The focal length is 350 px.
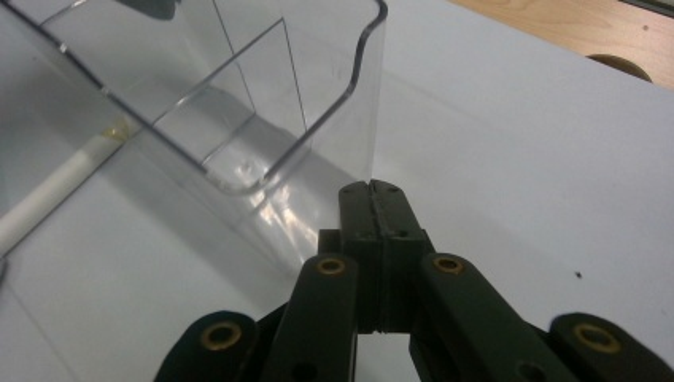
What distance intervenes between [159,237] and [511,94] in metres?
0.206

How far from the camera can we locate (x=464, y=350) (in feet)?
0.172

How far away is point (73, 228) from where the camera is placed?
175 millimetres

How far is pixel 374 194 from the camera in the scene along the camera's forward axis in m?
0.106

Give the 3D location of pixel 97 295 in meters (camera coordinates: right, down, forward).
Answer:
(-0.110, 0.048, 0.159)

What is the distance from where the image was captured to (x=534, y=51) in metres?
0.213

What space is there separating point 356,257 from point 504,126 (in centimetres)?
15.0

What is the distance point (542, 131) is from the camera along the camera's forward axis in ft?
0.612

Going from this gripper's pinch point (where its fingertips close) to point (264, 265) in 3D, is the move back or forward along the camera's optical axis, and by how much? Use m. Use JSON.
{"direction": "forward", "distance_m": 0.049}

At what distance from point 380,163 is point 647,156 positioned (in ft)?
0.447

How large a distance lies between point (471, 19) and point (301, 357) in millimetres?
246

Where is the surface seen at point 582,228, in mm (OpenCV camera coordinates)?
(115, 18, 161)

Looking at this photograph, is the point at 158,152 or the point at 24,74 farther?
the point at 24,74

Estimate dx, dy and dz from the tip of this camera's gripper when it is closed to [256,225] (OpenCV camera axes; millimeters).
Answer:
(-48, 11, 58)

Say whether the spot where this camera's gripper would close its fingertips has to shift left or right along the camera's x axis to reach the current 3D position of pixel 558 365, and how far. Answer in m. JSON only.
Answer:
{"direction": "right", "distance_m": 0.022}

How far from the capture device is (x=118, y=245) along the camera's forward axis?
0.169 meters

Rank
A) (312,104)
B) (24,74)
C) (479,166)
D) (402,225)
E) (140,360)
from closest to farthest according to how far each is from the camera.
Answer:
(402,225) → (140,360) → (479,166) → (312,104) → (24,74)

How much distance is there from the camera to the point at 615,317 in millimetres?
142

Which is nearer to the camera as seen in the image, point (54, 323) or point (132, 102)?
point (54, 323)

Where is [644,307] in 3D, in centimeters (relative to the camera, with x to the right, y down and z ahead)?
(12.9, 4.9, 14.3)

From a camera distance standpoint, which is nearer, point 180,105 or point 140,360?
point 140,360

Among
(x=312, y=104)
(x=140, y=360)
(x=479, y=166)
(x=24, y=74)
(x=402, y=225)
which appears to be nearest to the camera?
(x=402, y=225)

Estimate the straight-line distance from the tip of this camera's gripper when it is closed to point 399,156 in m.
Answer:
0.080

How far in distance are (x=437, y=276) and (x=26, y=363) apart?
18.1 cm

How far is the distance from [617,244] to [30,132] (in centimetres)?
32.2

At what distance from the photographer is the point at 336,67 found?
0.218 metres

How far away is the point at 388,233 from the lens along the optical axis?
81 millimetres
